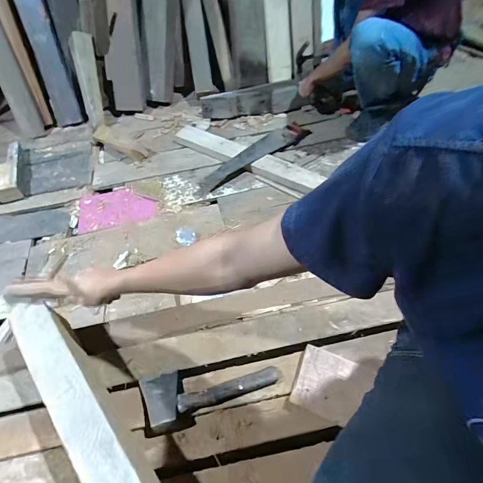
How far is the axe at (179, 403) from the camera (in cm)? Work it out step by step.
Opposite edges: (144, 403), (280, 373)
Physical span: about 27.6 cm
Span in pixels = sqrt((280 - 144)^2 + (403 - 373)^2) = 139 px
Focal length: about 330 px
Depth = focal length * physical span / span in pixels = 330 * 27.6 / 139 = 65.5 cm
